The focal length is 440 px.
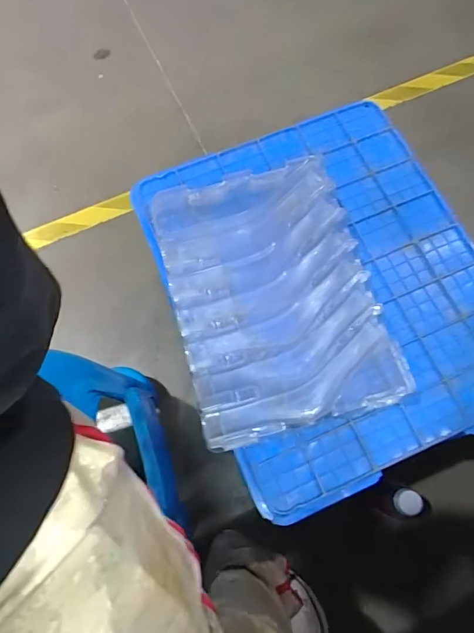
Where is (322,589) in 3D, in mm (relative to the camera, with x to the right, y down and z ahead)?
(161, 515, 839)

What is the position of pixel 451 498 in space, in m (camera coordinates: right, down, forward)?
(0.427, 0.363, 0.885)

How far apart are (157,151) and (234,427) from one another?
0.980 m

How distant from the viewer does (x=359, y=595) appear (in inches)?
32.46

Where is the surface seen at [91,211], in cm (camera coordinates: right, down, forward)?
(-35.4, -25.6, 107.9)

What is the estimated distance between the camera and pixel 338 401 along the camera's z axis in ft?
1.961

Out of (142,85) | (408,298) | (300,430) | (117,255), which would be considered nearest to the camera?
(300,430)

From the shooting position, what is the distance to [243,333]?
63.7 cm

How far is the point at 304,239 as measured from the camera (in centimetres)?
67.1

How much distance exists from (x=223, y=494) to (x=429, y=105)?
44.66 inches

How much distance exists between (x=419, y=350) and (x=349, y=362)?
11.2cm

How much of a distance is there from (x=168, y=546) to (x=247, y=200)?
1.631 feet

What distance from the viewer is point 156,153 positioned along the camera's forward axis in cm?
131.1

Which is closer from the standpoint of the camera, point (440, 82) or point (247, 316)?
point (247, 316)

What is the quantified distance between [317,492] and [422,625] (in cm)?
42.5

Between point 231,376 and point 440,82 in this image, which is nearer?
point 231,376

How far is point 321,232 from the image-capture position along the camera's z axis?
671 mm

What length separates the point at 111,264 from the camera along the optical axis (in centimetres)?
99.9

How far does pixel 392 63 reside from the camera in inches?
62.63

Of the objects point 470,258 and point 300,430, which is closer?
point 300,430

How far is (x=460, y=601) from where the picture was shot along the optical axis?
2.555 feet

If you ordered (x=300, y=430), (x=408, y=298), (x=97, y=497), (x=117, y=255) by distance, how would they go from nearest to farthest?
(x=97, y=497) < (x=300, y=430) < (x=408, y=298) < (x=117, y=255)

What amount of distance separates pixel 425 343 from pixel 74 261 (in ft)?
2.464
